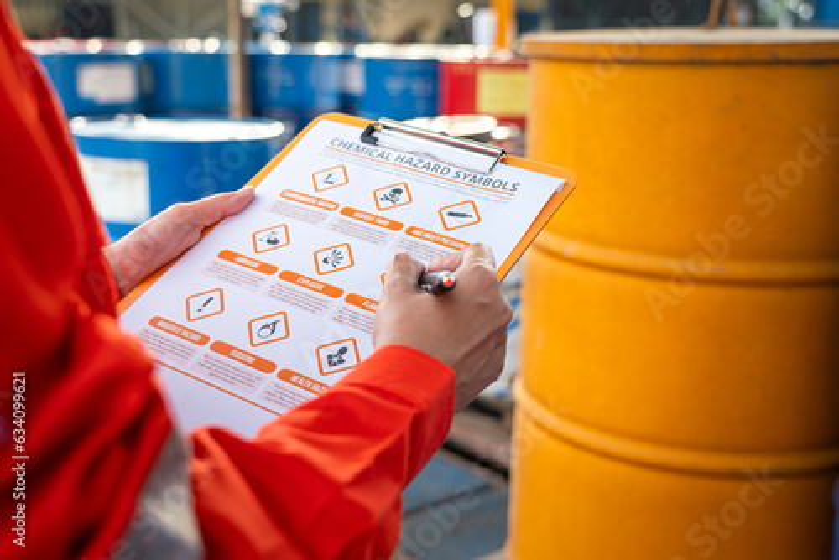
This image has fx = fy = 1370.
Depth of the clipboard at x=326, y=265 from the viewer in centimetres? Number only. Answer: 96.6
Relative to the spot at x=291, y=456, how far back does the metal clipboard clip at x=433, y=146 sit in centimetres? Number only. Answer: 30.1
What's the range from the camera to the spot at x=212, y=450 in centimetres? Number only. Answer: 73.2
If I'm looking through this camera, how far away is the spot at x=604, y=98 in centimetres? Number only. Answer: 135.6
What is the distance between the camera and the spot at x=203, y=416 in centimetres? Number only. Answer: 87.5
